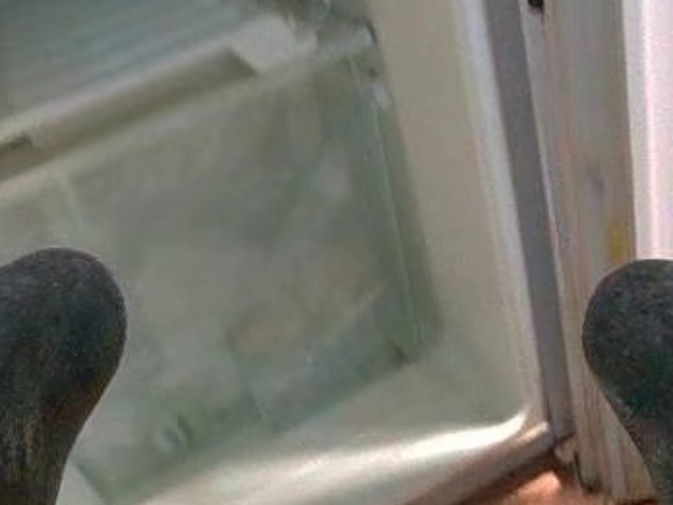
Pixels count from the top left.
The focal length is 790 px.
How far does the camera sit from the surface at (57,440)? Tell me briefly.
Close to 0.086 meters.
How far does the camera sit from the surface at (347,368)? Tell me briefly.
Close to 0.509 meters.
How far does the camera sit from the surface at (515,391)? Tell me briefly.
Close to 0.465 meters.
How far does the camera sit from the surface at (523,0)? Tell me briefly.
Close to 0.298 meters.
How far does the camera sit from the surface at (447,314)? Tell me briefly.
Close to 0.497 meters.
